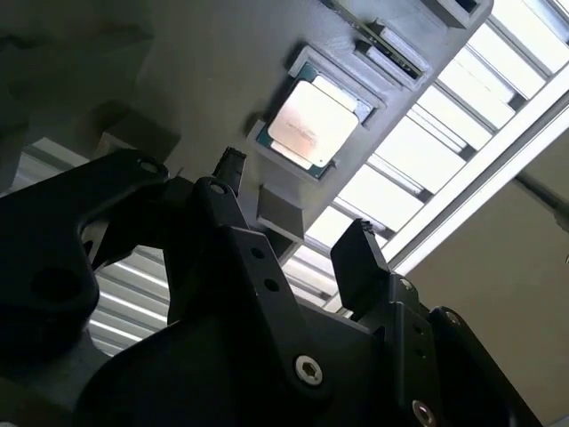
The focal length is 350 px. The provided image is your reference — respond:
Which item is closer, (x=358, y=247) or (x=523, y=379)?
(x=358, y=247)

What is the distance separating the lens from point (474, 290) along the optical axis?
1437mm

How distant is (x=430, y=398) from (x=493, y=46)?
208mm

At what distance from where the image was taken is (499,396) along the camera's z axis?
8.4 centimetres

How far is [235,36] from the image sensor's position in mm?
190

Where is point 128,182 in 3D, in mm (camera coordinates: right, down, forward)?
(-41, -8, 92)

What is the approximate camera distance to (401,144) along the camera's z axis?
232 mm

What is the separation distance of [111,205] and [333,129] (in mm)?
146

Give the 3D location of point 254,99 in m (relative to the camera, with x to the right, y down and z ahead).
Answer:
(-0.017, -0.067, 0.208)

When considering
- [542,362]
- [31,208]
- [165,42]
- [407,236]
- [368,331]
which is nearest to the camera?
[31,208]

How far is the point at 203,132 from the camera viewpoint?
0.717ft

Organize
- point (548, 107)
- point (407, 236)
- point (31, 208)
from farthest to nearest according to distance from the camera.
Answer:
point (407, 236) → point (548, 107) → point (31, 208)

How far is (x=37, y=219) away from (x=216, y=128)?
15.9 centimetres

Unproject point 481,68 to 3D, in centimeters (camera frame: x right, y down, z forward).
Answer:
(11.8, -8.6, 20.7)

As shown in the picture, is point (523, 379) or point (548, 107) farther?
point (523, 379)

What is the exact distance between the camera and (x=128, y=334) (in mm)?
327

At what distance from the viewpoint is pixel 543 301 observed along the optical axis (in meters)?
1.477

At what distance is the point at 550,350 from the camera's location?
1.673 metres

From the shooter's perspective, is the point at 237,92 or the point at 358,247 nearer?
the point at 358,247

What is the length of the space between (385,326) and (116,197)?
77mm

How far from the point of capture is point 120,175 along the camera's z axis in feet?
0.305

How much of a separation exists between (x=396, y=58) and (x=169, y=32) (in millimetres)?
121

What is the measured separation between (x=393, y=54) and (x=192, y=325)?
16.1 cm
